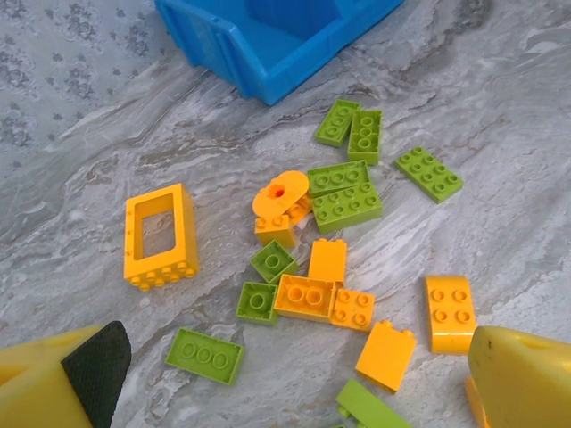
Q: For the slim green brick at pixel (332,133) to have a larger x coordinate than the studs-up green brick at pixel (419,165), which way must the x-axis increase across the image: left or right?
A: left
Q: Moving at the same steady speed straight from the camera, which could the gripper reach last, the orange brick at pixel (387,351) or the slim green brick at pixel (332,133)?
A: the slim green brick
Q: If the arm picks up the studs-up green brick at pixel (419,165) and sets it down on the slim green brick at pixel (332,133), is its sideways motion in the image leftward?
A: yes
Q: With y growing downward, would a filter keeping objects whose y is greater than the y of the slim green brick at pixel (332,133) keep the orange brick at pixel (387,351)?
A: yes
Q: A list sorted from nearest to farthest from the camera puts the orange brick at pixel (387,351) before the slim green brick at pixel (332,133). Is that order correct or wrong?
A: correct
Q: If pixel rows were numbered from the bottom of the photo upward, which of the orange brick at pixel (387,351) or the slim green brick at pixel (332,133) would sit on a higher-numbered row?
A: the slim green brick
